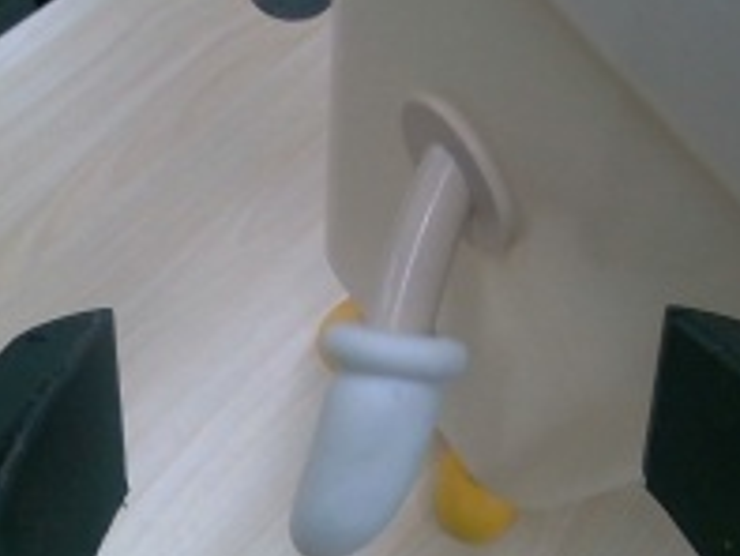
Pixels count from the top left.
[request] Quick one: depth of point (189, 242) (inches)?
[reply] Point (189, 242) sits 15.2 inches from the camera.
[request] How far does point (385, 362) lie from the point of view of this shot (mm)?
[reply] Point (385, 362) is at a depth of 152 millimetres.
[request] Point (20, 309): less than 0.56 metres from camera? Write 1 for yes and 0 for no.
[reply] 1
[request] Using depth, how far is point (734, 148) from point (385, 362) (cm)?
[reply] In the real scene, point (734, 148) and point (385, 362) are separated by 7.3 centimetres, point to point.
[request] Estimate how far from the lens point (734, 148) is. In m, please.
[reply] Along the camera's viewing axis, point (734, 148) is 0.100 metres out.
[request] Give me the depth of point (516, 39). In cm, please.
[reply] Looking through the camera, point (516, 39) is about 14.2 centimetres away.
